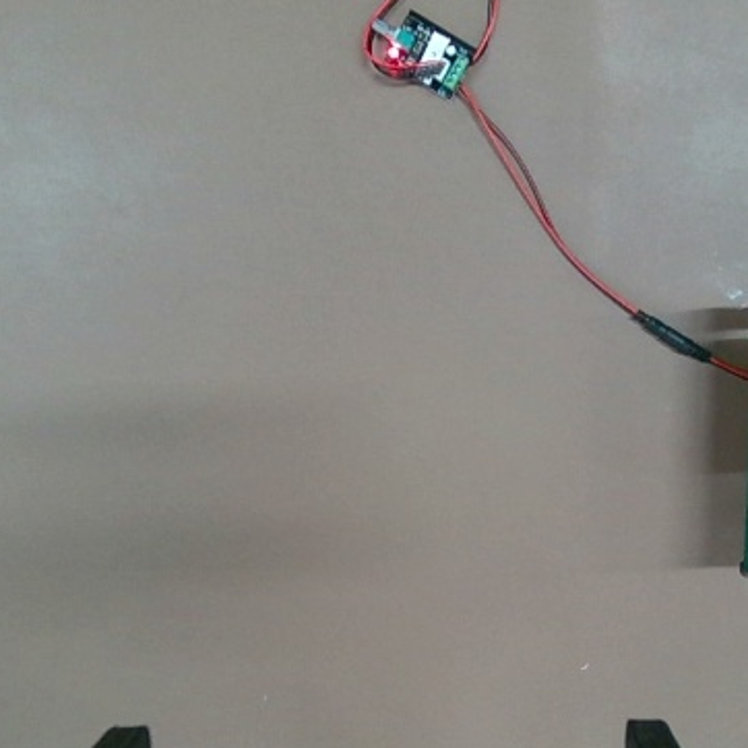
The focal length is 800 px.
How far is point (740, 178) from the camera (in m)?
0.529
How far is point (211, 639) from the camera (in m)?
0.613
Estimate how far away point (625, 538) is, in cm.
58.9
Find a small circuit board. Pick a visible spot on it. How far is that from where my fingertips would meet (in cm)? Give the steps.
Where the fingertips would meet: pixel (394, 741), depth: about 16.4 cm
Small circuit board: pixel (422, 38), depth: about 50.4 cm
Ahead = object depth - fingertip depth = 50.4 - 16.4 = 34.0 cm
Right of the fingertips: about -0.4 cm
Down from the fingertips: about -31.6 cm
Straight-line distance = sqrt(ahead^2 + right^2 + down^2) = sqrt(34.0^2 + (-0.4)^2 + (-31.6)^2) = 46.4 cm
